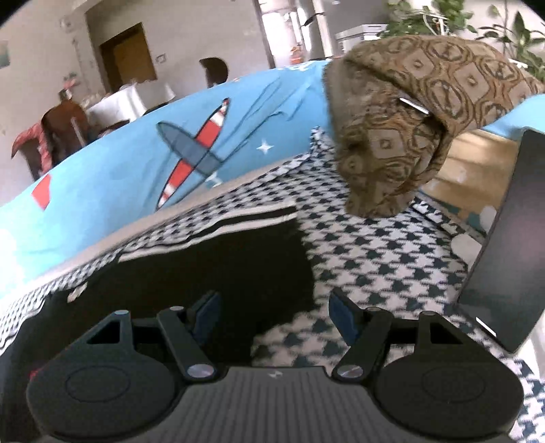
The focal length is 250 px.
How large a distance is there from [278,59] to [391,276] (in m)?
4.022

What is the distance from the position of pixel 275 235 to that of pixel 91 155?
1.152 feet

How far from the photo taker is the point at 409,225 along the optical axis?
24.6 cm

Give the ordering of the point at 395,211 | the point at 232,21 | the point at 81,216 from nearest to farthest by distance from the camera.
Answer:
the point at 395,211 → the point at 81,216 → the point at 232,21

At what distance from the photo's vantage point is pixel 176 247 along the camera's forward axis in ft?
0.989

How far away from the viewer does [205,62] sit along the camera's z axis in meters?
1.875

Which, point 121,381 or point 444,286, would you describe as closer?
point 121,381

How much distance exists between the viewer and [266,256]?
246 millimetres

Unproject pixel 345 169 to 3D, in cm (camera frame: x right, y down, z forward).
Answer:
(7.5, -7.1, 25.3)

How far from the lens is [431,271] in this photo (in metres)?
0.194

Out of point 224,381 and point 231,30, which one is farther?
point 231,30

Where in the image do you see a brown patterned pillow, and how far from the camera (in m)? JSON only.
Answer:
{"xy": [409, 119], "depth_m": 0.176}

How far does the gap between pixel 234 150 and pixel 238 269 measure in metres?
0.231

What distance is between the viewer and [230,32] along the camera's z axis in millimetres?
2730

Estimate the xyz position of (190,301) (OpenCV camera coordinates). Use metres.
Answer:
(-0.082, 0.062, 0.230)

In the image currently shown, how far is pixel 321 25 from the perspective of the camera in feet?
4.253

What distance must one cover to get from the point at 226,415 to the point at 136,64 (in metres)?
4.542

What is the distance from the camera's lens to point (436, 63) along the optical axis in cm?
14.2
